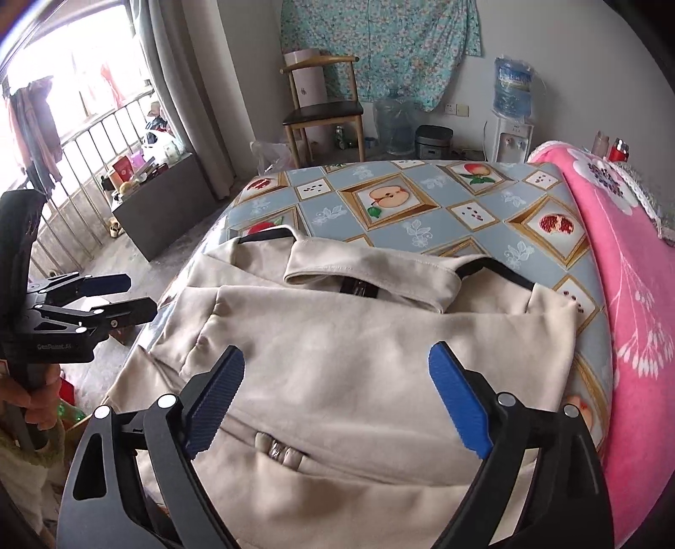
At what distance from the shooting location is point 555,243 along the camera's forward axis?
0.888 ft

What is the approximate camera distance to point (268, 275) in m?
0.33

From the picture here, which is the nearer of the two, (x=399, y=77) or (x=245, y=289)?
(x=245, y=289)

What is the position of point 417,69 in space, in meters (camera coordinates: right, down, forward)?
(0.541, -1.402, 1.260)

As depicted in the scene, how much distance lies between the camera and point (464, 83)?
1.22 meters

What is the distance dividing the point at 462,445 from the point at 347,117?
132.0cm

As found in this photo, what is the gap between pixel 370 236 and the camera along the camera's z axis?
36.7 cm

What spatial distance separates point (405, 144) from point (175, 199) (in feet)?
4.84

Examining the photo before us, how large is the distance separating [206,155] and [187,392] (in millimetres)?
1637

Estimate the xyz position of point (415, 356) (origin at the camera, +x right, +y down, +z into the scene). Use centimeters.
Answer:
(7.2, 6.9, 22.2)

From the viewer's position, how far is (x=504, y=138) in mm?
1218

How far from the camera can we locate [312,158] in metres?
1.70

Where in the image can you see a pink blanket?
(633, 270)

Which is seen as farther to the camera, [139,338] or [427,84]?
[427,84]

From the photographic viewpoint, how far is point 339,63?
135.3 centimetres

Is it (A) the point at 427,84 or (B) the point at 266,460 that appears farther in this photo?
(A) the point at 427,84

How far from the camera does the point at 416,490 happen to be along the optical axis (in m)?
0.15

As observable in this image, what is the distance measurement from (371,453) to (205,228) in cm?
148.9
